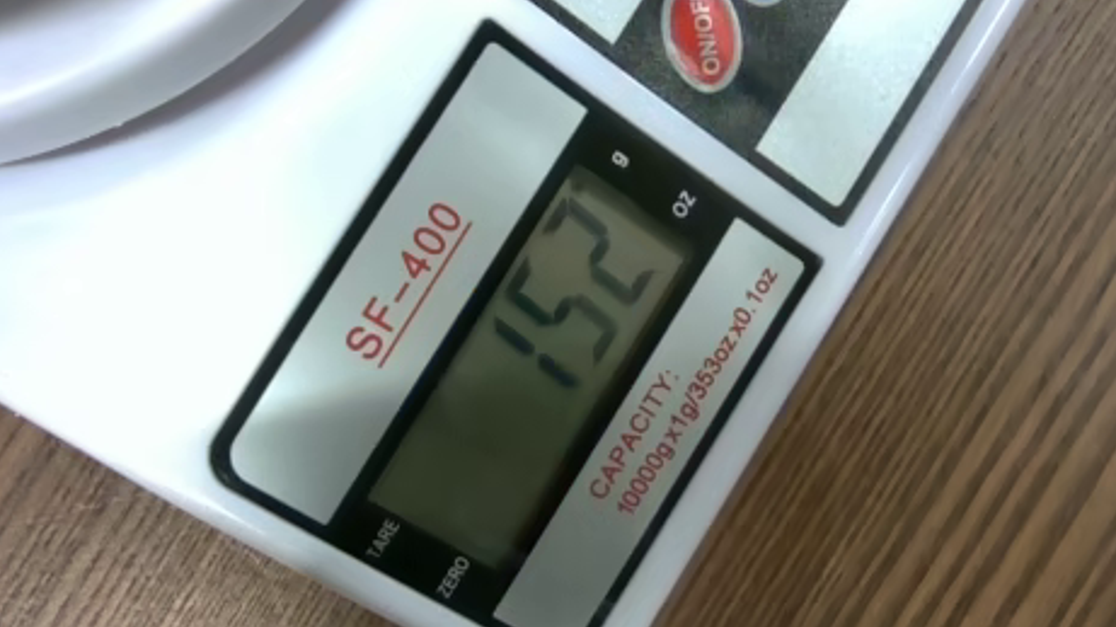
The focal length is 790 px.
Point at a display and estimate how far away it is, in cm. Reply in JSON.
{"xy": [478, 466], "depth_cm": 10.4}
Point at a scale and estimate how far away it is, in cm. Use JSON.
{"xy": [415, 298], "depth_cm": 10.0}
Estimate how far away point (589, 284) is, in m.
0.105
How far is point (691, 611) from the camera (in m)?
0.127
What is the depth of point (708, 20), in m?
0.105
